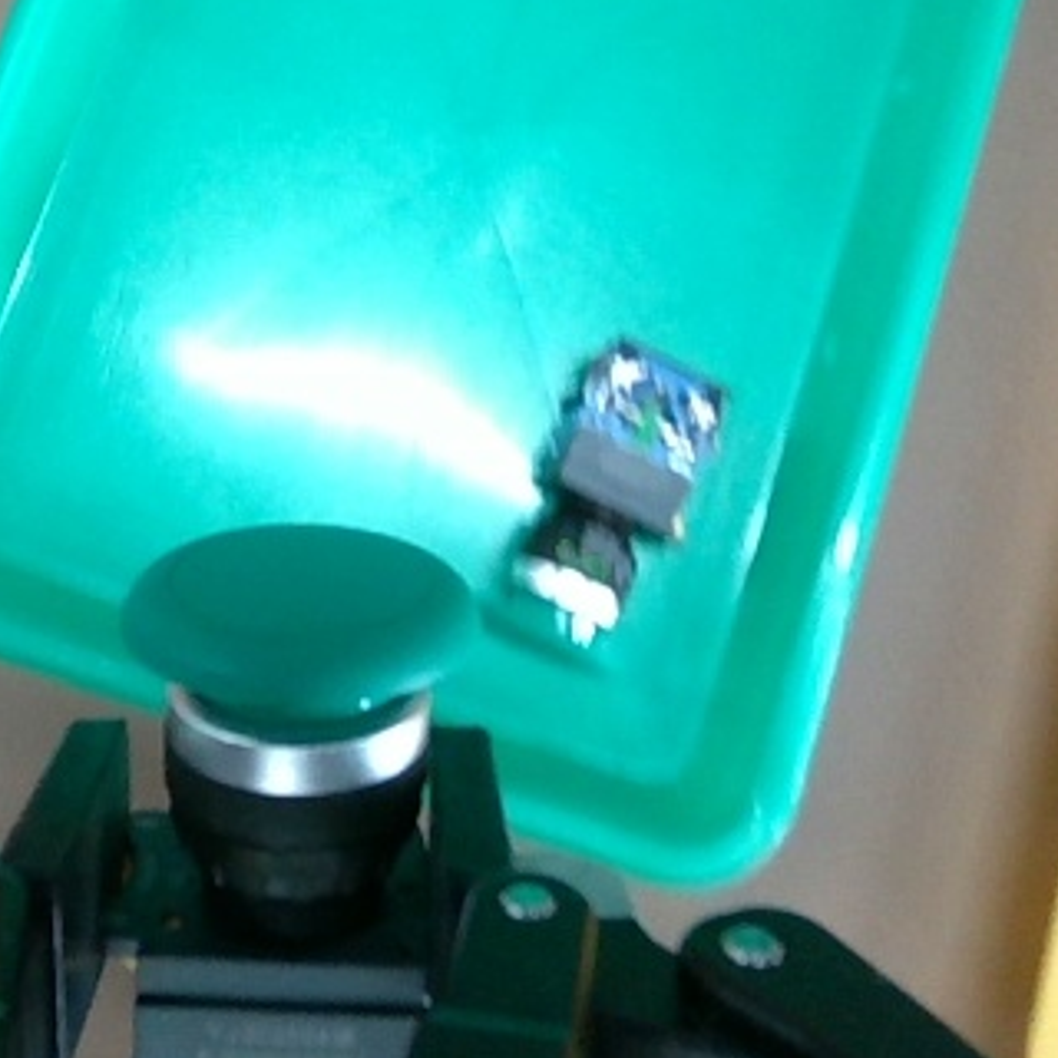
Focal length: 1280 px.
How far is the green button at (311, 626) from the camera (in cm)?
13.5
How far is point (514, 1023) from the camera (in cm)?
9.4
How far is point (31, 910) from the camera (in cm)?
11.9
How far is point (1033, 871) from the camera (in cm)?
33.5
